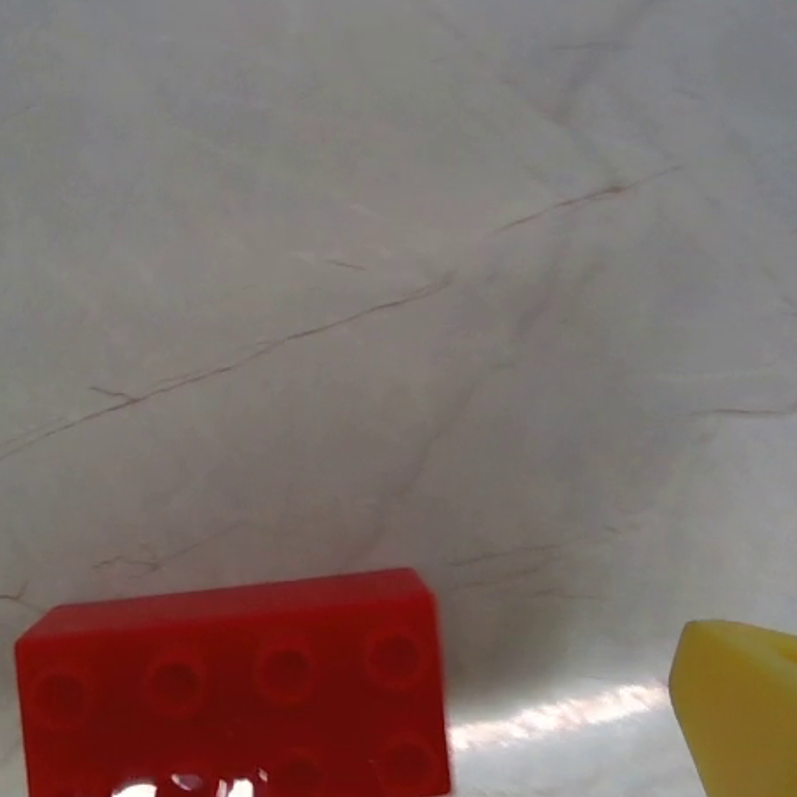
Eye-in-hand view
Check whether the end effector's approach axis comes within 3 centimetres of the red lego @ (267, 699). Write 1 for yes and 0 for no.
1
